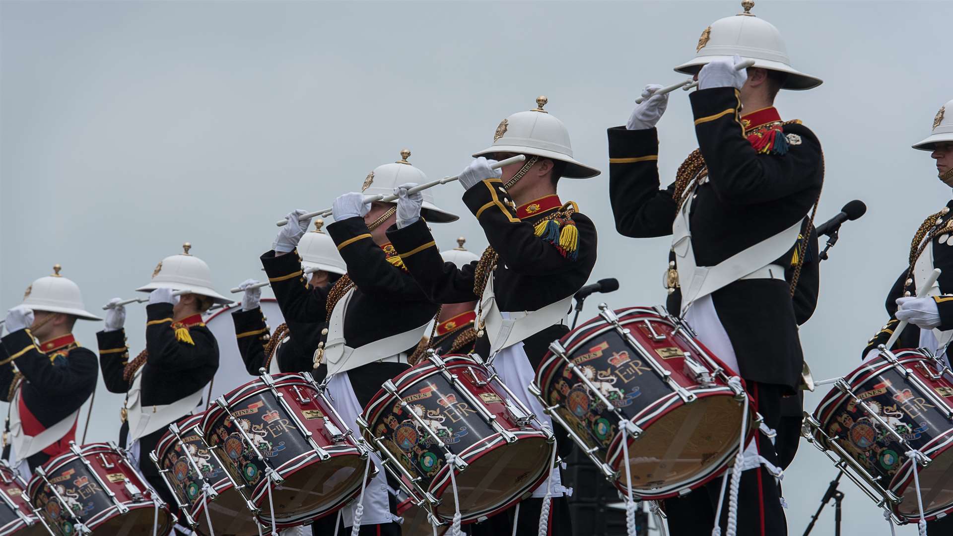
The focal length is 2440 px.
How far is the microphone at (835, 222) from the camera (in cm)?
1109.4
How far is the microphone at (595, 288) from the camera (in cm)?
1247.7
